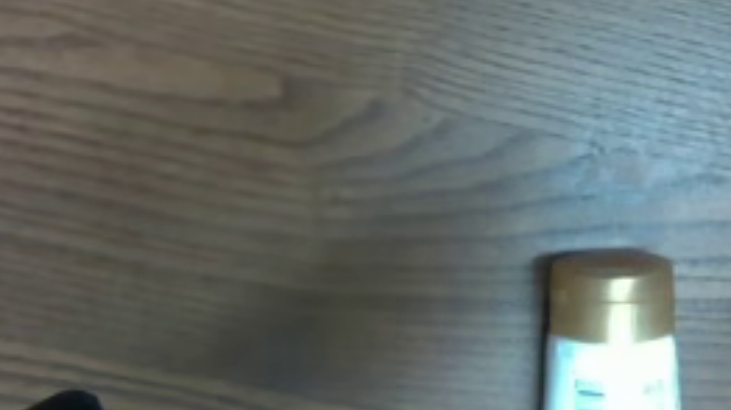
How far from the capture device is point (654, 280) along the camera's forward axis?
0.338 m

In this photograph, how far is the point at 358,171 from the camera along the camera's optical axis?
0.380 meters

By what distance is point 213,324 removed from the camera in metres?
0.389

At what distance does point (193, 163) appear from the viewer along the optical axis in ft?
1.270

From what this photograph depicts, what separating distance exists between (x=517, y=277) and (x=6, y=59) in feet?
0.721

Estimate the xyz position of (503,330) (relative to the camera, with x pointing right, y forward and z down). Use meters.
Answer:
(0.058, 0.377, 0.052)

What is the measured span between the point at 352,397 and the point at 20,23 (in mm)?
198

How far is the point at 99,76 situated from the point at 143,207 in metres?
0.055

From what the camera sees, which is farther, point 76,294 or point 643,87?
point 76,294

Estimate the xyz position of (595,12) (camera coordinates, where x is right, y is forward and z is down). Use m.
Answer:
(0.096, 0.368, -0.081)

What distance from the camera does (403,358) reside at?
382mm

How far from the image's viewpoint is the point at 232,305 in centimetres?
38.8

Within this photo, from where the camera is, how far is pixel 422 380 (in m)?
0.381

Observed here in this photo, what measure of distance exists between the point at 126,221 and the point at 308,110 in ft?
0.271

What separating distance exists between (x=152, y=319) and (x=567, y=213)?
170 millimetres

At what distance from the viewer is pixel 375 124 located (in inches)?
14.93

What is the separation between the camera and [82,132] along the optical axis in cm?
39.1

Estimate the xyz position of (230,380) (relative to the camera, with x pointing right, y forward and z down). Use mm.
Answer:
(-50, 389, 69)

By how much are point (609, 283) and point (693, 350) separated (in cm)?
6.2
